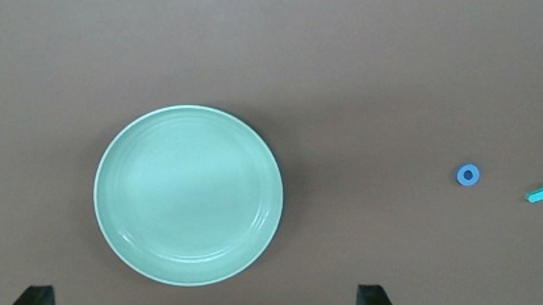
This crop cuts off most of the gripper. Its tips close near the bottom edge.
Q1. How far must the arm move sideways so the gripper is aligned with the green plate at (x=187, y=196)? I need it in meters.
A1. 0.047 left

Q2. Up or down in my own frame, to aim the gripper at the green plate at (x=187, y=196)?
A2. down

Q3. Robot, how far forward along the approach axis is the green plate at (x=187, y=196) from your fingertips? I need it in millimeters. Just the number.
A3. 385

